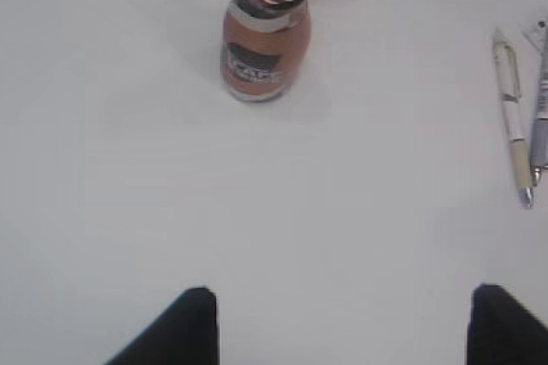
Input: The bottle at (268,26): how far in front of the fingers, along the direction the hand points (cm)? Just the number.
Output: 27.2
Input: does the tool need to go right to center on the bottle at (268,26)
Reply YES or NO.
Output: NO.
